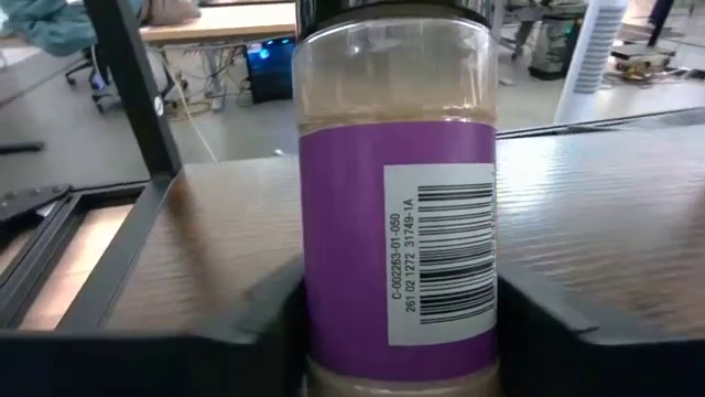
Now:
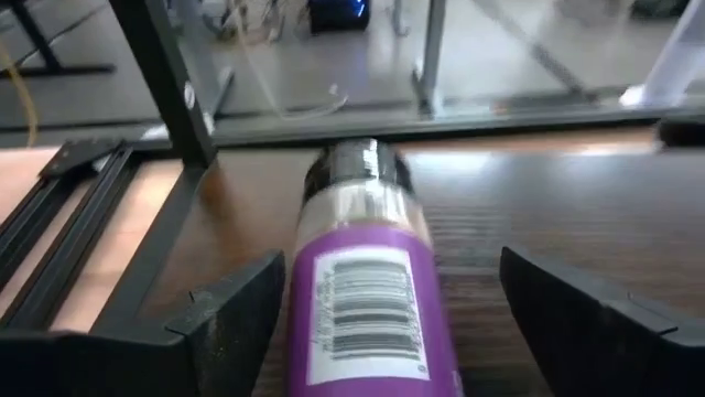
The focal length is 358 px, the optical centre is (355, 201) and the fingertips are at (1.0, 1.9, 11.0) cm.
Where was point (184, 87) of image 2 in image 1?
[154, 97]
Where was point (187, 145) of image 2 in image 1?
[154, 152]
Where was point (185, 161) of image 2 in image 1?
[152, 169]
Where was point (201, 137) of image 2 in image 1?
[168, 143]
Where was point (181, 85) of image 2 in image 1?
[151, 95]
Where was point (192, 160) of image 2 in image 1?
[158, 169]
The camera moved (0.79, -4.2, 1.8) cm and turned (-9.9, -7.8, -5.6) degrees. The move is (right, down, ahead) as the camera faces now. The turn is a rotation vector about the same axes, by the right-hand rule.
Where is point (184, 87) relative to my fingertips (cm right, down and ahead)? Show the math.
In image 1: (154, 97)
Lens distortion: small
Corrected for the turn = (154, 97) rotated by (9.9, 7.8, 5.6) degrees = (216, 17)
Shift in y = 17 − 87 = -70 px
Pixels from centre = 17 − 201 = -184 px
Depth = (focal length × move down − pixels from centre × move ahead) ÷ shift = (358 × (-4.2) − (-184) × 1.8) ÷ (-70) = (-1503.6 − (-331.2)) ÷ (-70) = -1172.4 ÷ (-70) = 16.7 cm
Right of the camera = (x − centre x) × depth ÷ focal length = (184 − 355) × 16.7 ÷ 358 = -8.0 cm
Down from the camera = (y − centre y) × depth ÷ focal length = (87 − 201) × 16.7 ÷ 358 = -5.3 cm
From the fingertips = (right, down, depth) − fingertips = (-8.0, -5.3, 16.7) − (1.0, 1.9, 11.0) = (-9.0, -7.2, 5.7) cm
Between the fingers? no
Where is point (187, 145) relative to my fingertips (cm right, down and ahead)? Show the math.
In image 1: (154, 152)
Lens distortion: small
Corrected for the turn = (154, 152) rotated by (9.9, 7.8, 5.6) degrees = (215, 75)
Shift in y = 75 − 145 = -70 px
Pixels from centre = 75 − 201 = -126 px
Depth = (focal length × move down − pixels from centre × move ahead) ÷ shift = (358 × (-4.2) − (-126) × 1.8) ÷ (-70) = (-1503.6 − (-226.8)) ÷ (-70) = -1276.8 ÷ (-70) = 18.2 cm
Right of the camera = (x − centre x) × depth ÷ focal length = (187 − 355) × 18.2 ÷ 358 = -8.5 cm
Down from the camera = (y − centre y) × depth ÷ focal length = (145 − 201) × 18.2 ÷ 358 = -2.8 cm
From the fingertips = (right, down, depth) − fingertips = (-8.5, -2.8, 18.2) − (1.0, 1.9, 11.0) = (-9.5, -4.7, 7.2) cm
Between the fingers? no
